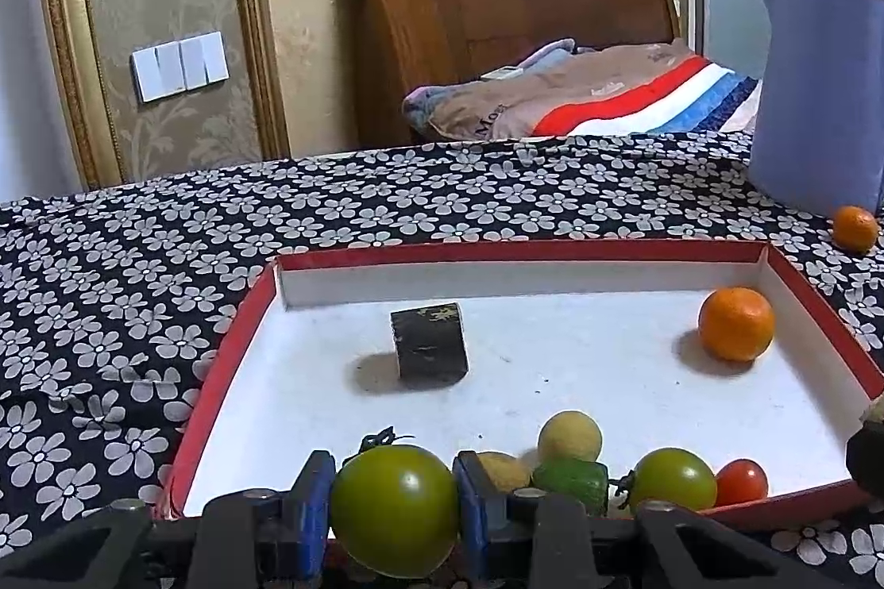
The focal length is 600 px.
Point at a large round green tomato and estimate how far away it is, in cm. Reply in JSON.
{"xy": [395, 510], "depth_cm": 13.0}
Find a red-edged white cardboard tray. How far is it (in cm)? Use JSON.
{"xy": [558, 252], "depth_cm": 34.2}
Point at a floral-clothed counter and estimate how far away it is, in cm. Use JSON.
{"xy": [2, 351], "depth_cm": 36.1}
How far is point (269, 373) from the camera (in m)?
0.311
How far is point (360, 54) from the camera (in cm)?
120.4
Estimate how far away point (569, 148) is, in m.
0.594
